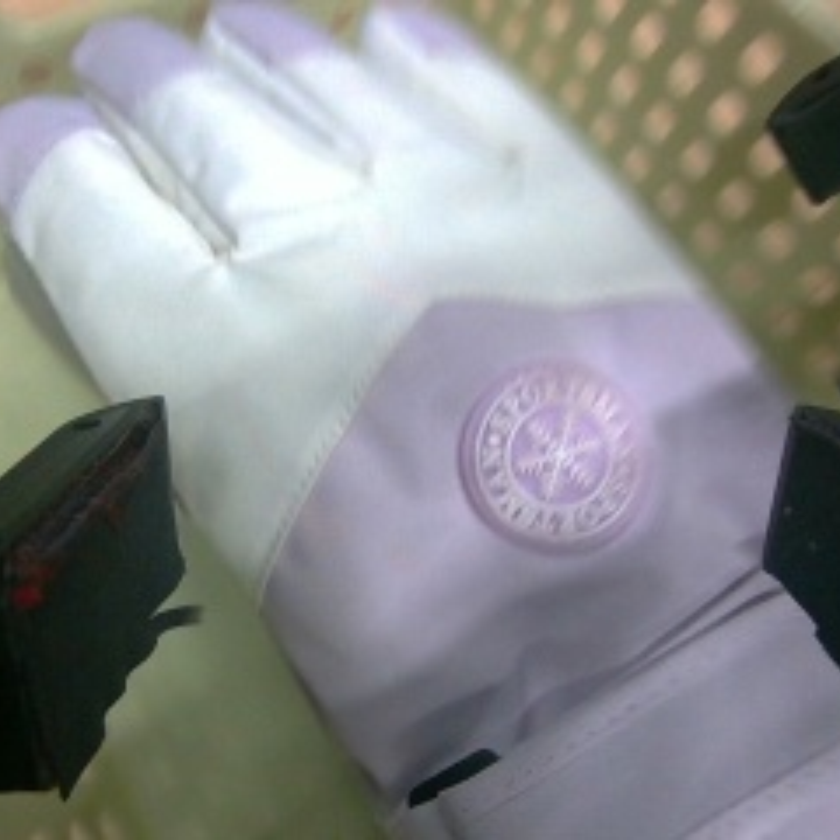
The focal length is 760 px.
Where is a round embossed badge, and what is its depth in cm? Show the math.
Pixel: (554, 460)
Opposite edges: (553, 365), (553, 547)
Span in pixels = 547 - 365 = 182 px
Physical span ~ 2.7 cm
Depth = focal length * physical span / span in pixels = 760 * 2.7 / 182 = 11.3 cm
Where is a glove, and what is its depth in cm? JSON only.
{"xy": [432, 383], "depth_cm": 10.8}
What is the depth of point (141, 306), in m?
0.125
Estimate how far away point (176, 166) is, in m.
0.140
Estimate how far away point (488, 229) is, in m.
0.127
